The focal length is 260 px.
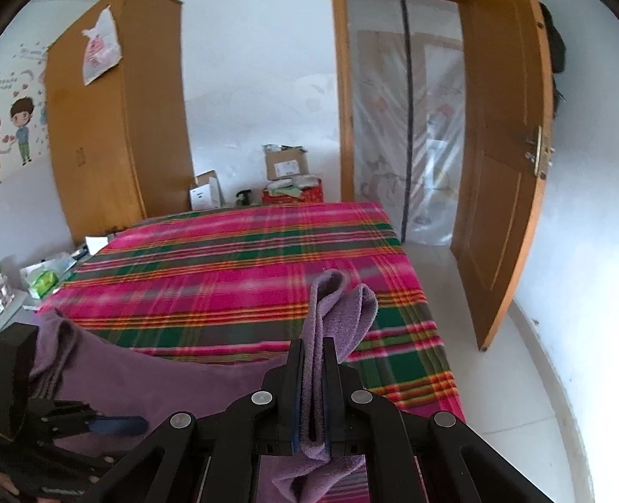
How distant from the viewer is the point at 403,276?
38.6 centimetres

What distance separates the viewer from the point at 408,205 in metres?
1.810

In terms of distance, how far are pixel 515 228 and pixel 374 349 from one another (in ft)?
3.016

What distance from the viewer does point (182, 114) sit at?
136.7 centimetres

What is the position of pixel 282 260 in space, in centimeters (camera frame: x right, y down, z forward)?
(-4.6, 1.4, 45.4)

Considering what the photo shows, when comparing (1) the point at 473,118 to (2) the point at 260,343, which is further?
(1) the point at 473,118

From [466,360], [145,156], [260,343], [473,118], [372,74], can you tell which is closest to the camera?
[260,343]

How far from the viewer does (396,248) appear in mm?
466

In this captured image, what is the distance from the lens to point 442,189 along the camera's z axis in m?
1.708

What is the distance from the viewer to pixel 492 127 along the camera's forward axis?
974 millimetres

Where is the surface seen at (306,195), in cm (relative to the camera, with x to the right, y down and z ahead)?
(-1.6, -28.1, 130.9)

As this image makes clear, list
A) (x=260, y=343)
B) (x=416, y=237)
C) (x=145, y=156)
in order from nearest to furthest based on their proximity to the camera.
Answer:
(x=260, y=343) < (x=145, y=156) < (x=416, y=237)

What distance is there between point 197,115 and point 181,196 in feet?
1.726

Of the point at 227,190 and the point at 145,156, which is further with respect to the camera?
the point at 227,190

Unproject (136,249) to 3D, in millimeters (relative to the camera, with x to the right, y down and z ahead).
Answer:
(-427, -14, 555)

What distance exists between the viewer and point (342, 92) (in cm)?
126.3

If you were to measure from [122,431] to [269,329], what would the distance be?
0.210 meters

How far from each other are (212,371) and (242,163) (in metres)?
1.489

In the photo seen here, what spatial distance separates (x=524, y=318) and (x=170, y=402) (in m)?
1.532

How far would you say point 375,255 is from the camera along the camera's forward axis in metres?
0.446

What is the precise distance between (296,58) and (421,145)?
3.214 ft

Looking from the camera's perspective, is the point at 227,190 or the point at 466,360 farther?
the point at 227,190

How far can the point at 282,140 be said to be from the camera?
144.4cm
